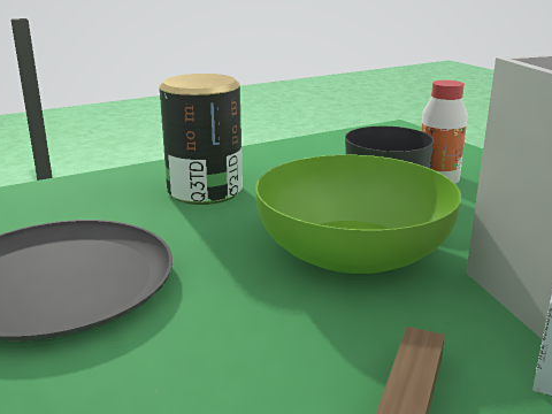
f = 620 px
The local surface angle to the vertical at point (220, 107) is 0 deg.
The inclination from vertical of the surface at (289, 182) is 14 deg.
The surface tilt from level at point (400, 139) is 85 deg.
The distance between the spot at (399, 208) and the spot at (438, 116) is 5.1 inches.
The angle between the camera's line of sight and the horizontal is 23 deg.
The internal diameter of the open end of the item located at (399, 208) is 5.9 inches.
